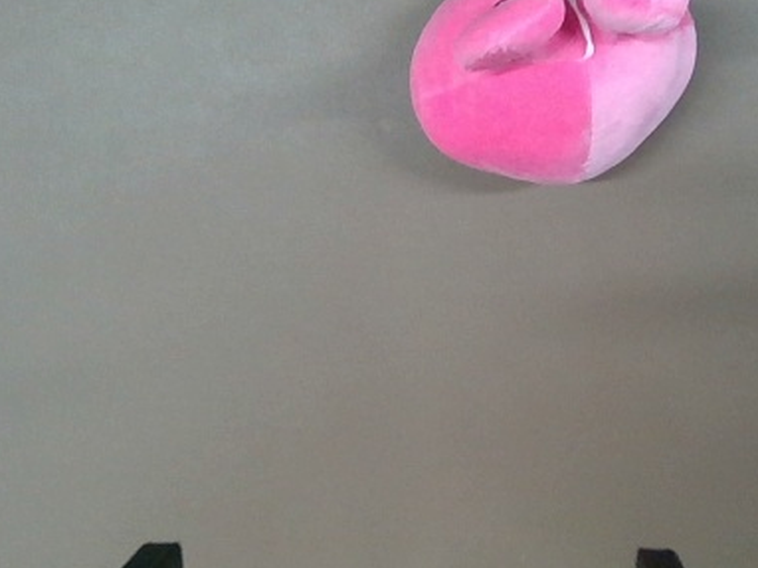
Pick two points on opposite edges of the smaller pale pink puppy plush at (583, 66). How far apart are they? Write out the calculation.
Actual size ≈ 16.0 cm
Edge pixels: (426, 28), (681, 91)
Size in the image = √((681 − 426)² + (91 − 28)²) = 263 px
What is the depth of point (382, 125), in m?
0.597
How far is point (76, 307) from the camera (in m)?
0.649
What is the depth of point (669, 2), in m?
0.387
